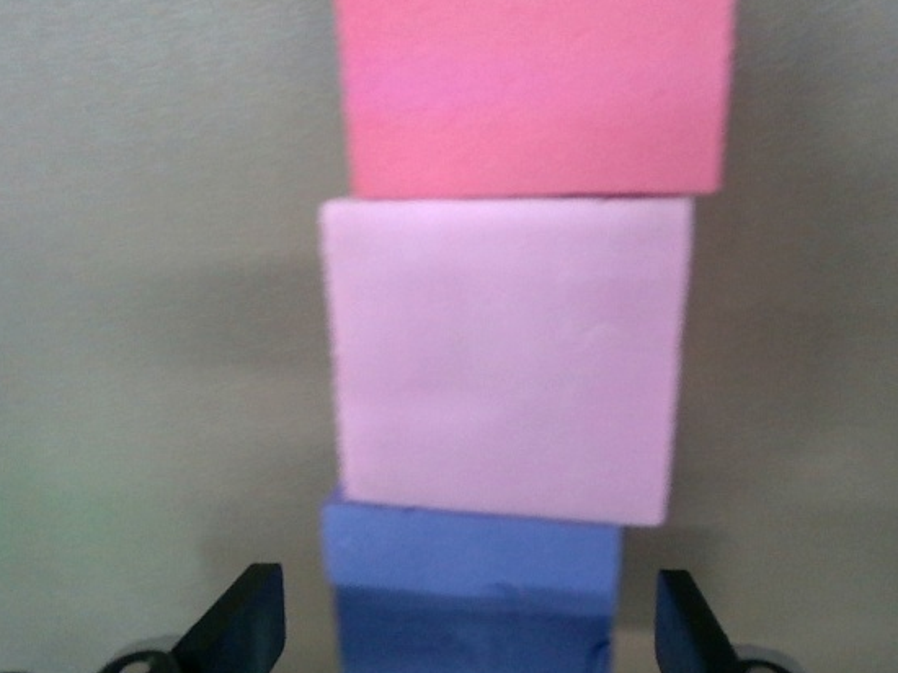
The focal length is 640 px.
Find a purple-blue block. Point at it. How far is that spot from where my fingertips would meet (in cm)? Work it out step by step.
Where the fingertips would meet: pixel (471, 600), depth: about 16.4 cm
Purple-blue block: pixel (474, 641), depth: about 13.0 cm
Forward = object depth - fingertip depth = 13.0 - 16.4 = -3.4 cm
Right of the fingertips: about 0.3 cm
Down from the fingertips: about -0.5 cm
Total distance = sqrt(forward^2 + right^2 + down^2) = sqrt((-3.4)^2 + 0.3^2 + (-0.5)^2) = 3.4 cm
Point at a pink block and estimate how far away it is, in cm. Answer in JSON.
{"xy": [506, 355], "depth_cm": 11.0}
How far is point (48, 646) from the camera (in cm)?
24.8
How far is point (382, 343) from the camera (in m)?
0.113
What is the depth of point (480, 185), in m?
0.103
